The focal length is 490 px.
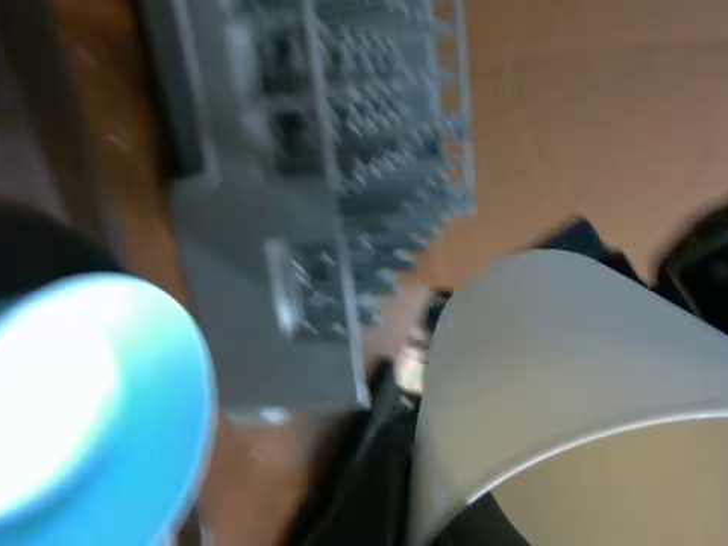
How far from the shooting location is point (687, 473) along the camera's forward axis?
99 millimetres

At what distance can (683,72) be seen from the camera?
0.700m

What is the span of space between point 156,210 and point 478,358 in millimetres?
239

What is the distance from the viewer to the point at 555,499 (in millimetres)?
111

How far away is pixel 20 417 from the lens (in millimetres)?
209

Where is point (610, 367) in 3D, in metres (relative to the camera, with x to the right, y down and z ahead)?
(0.036, 0.014, 0.069)

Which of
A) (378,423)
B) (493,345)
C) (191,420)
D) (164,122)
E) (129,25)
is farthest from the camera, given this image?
(378,423)

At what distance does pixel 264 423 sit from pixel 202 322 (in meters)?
0.117

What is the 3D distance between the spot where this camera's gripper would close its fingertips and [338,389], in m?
0.210

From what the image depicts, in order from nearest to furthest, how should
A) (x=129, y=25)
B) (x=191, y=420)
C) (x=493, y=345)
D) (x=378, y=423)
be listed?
(x=493, y=345) → (x=191, y=420) → (x=129, y=25) → (x=378, y=423)

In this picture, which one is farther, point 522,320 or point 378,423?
point 378,423

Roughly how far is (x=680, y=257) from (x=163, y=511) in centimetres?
25.7

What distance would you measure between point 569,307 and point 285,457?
0.371 meters

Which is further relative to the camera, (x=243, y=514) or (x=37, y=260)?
(x=243, y=514)

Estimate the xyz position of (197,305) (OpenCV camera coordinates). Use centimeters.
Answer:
(-10.0, 2.0, 30.8)

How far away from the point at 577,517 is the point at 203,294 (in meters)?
0.247

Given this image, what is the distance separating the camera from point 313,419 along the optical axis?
0.467 meters

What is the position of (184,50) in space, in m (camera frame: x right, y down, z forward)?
(-0.090, -0.112, 0.256)

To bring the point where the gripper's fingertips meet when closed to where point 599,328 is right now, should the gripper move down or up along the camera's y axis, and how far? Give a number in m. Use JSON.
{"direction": "up", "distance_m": 0.024}

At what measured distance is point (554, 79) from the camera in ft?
2.480

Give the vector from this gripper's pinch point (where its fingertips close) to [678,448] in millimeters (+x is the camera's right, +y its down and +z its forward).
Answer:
(61, 4, 6)

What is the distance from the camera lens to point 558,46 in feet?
2.411

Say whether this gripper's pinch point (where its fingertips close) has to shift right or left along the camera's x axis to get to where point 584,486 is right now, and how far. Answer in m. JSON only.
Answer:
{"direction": "right", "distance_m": 0.043}

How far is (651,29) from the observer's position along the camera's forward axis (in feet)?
2.264

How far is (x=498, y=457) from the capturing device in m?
0.062

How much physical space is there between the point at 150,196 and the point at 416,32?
38.5 cm

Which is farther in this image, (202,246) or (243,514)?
(243,514)
